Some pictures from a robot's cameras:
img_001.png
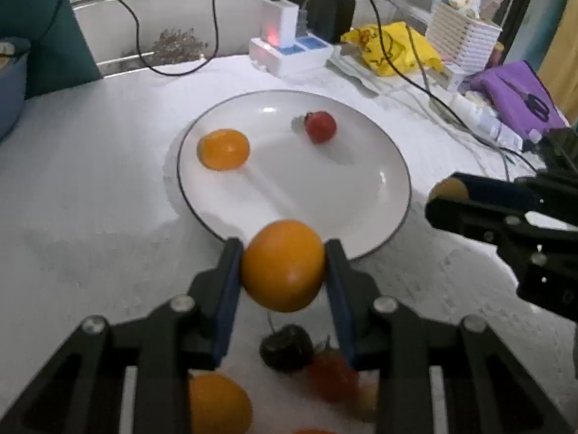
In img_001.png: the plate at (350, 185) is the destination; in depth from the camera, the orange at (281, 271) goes farther
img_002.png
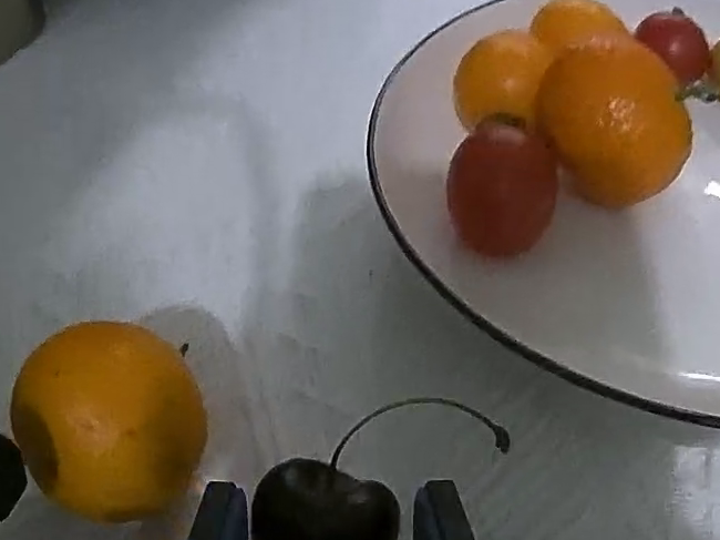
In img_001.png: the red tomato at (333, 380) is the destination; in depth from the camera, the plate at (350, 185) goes closer
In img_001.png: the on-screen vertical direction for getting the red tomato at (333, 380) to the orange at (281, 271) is up
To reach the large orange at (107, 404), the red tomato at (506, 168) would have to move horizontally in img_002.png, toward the left.
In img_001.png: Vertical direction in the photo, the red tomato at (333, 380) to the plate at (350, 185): up.
